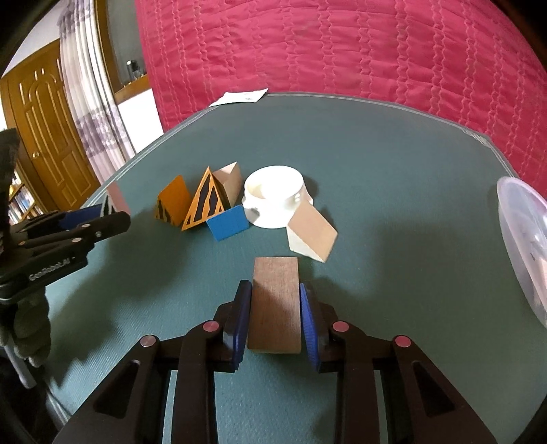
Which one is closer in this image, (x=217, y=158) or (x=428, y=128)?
(x=217, y=158)

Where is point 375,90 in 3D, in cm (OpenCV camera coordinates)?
(26.4, -36.6, 41.0)

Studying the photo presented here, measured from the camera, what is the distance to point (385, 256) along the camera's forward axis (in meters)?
0.139

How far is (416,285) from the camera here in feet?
0.393

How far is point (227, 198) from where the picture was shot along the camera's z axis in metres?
0.181

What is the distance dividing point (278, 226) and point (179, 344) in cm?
11.9

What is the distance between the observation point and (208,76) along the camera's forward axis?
541 mm

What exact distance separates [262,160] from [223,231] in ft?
0.397

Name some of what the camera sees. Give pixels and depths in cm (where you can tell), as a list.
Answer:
- clear plastic lid (523, 239)
- blue block (228, 222): 16.1 cm
- pale wedge (311, 236): 14.6 cm
- white cup (275, 196): 16.2 cm
- brown wooden block (276, 304): 11.1 cm
- wooden door (48, 137)

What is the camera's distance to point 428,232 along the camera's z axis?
0.479 ft

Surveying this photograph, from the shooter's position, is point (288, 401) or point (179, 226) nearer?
point (288, 401)

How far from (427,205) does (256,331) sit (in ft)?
0.618

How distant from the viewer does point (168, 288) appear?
0.144m

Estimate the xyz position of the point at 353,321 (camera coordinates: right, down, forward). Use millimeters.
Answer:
(48, 55, 113)

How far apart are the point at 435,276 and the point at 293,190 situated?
13.1cm

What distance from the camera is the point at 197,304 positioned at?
0.436 feet

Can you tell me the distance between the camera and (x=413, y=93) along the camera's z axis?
364mm

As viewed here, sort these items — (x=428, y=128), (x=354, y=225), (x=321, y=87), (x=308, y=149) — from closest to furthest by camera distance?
(x=354, y=225)
(x=308, y=149)
(x=428, y=128)
(x=321, y=87)
